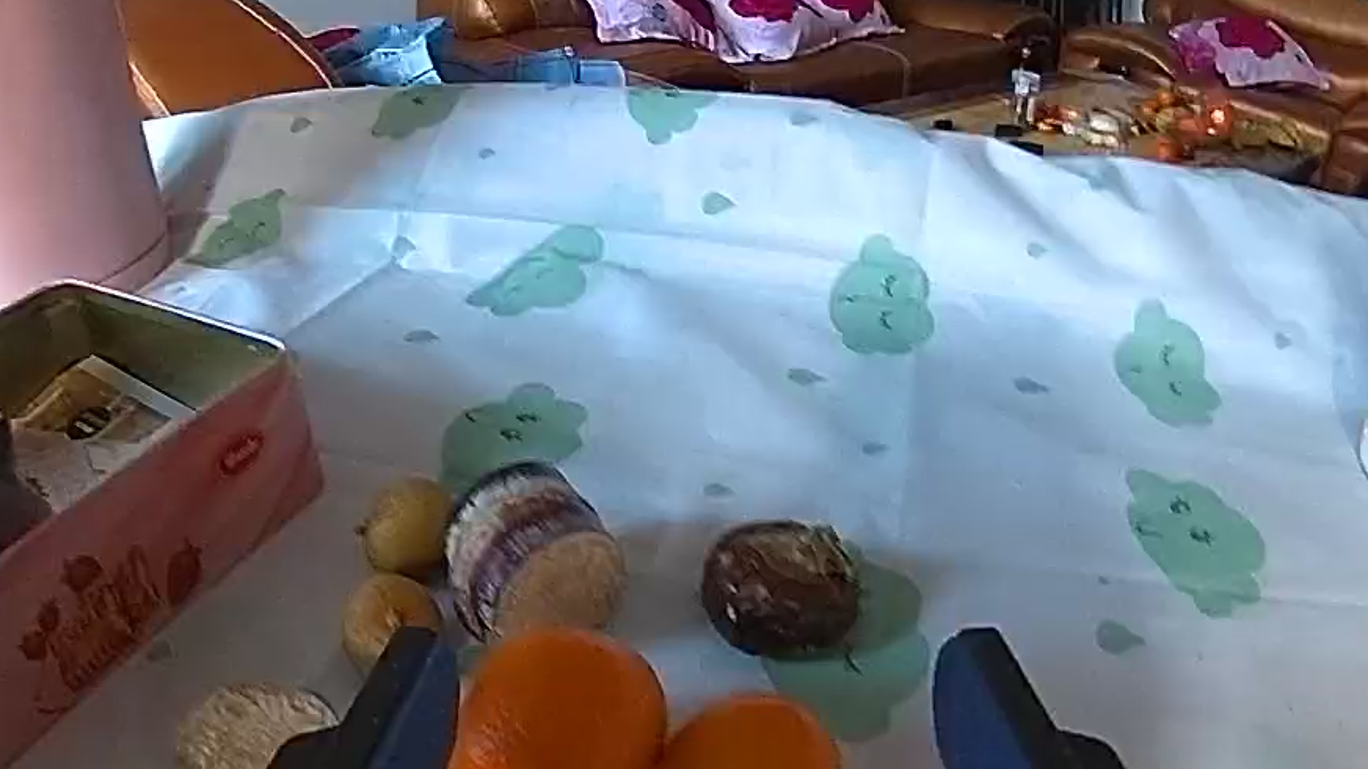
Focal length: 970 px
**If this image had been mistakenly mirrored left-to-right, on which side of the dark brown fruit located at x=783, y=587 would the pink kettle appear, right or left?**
Right.

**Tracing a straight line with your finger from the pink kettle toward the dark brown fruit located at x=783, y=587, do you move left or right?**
Right.

